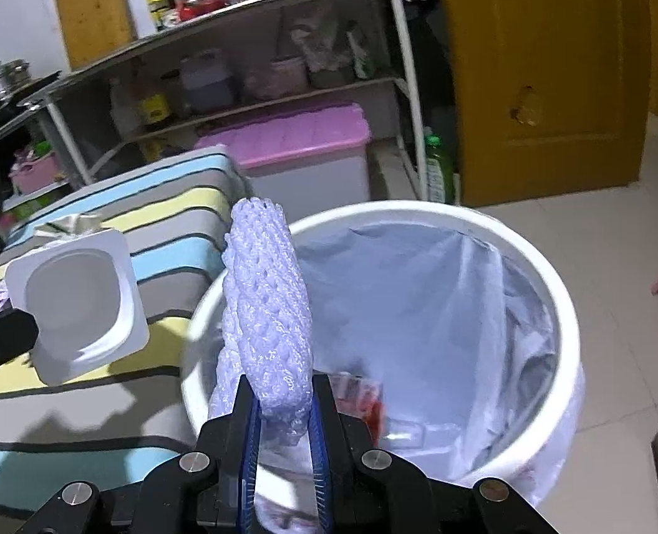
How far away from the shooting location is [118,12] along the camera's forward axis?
3.279ft

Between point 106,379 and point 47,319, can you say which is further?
point 106,379

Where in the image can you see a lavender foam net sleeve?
(267, 310)

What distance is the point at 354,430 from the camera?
90mm

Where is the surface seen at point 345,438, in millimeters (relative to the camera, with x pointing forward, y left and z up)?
(87, -5, -41)

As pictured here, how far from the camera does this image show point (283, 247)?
0.161 m

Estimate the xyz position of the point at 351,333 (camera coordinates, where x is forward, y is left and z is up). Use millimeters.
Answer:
(346, -21, -60)

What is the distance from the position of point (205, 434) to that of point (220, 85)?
4.193 feet

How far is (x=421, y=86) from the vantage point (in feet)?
3.598

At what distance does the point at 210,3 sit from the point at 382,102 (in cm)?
69.2

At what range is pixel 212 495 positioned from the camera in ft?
0.219

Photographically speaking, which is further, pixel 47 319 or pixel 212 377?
pixel 212 377

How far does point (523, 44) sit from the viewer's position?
0.833 meters

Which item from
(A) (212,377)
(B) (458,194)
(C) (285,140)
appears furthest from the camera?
(B) (458,194)

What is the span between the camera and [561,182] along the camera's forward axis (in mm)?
1113

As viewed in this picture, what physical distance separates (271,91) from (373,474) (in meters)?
1.248

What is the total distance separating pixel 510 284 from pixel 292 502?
0.204 meters

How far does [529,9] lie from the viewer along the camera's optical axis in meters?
0.766
